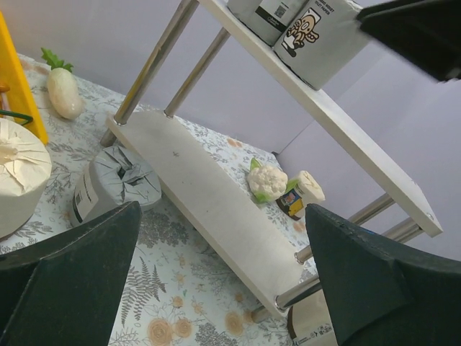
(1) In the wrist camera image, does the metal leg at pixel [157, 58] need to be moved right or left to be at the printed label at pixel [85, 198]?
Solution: left
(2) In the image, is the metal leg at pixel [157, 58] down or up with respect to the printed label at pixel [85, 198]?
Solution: up
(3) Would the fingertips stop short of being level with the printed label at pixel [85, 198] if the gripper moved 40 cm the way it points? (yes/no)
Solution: No
